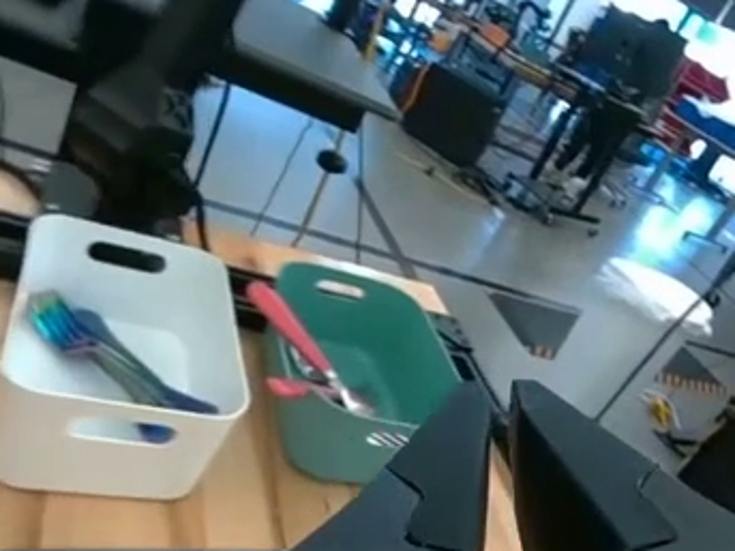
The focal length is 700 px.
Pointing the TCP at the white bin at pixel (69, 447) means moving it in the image down.
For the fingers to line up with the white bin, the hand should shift 21.5 cm left.
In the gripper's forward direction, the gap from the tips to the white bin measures 22.9 cm.
